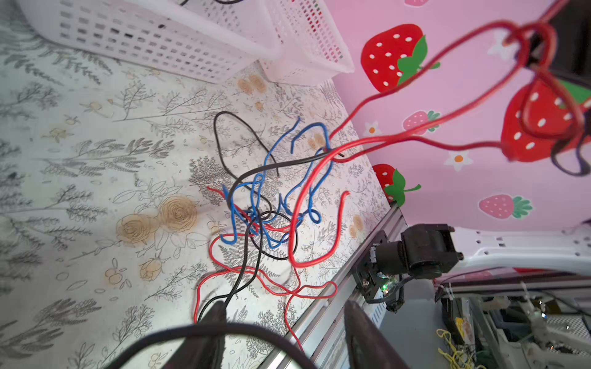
Q: Toward the floral-printed table cover @ (111, 214), does the white basket @ (175, 36) need to move up or down in the image?
A: Down
Q: Is the white basket @ (175, 36) to the right of the fingers? (Y/N)
A: N
Q: The floral-printed table cover @ (111, 214) left or right of gripper?
A: Left
Q: would the gripper's fingertips end up beyond the floral-printed table cover @ (111, 214) after going 5 cm forward? (Y/N)
A: N
